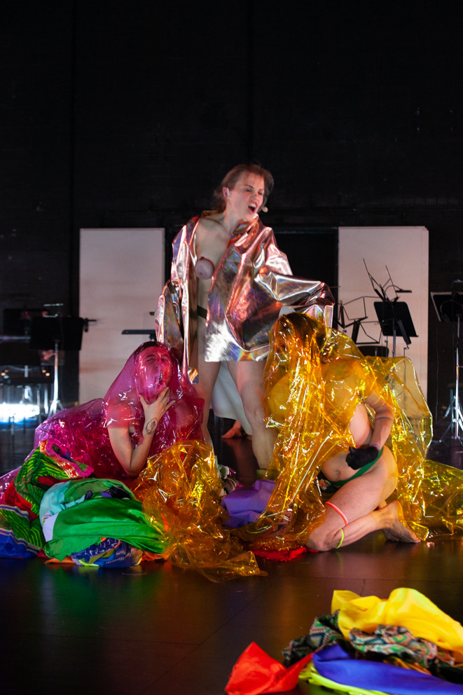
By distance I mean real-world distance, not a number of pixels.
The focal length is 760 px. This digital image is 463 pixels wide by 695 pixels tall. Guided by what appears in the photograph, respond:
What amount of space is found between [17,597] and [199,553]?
21.4 inches

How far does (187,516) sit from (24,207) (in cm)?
654

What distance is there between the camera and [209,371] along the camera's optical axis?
10.3 ft

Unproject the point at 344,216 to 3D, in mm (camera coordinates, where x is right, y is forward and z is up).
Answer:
(1153, 7727, 1343)

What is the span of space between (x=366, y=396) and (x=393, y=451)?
269 millimetres

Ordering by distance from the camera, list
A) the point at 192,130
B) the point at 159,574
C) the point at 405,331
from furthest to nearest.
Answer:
1. the point at 192,130
2. the point at 405,331
3. the point at 159,574

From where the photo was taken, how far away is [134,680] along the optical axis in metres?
1.36

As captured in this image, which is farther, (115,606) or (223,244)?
(223,244)

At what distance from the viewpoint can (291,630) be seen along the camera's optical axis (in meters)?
1.63

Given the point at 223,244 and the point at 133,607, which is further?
the point at 223,244

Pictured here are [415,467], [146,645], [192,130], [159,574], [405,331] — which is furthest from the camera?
[192,130]

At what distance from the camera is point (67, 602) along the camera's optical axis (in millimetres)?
1827

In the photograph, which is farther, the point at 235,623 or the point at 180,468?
the point at 180,468

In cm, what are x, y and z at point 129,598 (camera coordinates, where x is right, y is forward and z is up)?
(-25, 186, -62)

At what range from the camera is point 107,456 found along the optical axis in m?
2.69

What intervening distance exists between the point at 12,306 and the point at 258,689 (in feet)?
23.9

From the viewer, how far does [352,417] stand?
2404 mm

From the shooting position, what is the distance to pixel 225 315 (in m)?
3.04

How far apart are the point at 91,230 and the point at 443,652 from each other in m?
7.01

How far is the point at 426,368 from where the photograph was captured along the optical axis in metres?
7.50

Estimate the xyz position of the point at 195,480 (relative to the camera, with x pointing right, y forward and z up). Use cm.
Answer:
(-11, 239, -42)

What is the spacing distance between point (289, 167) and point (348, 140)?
25.8 inches

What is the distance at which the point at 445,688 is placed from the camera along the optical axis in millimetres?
1230
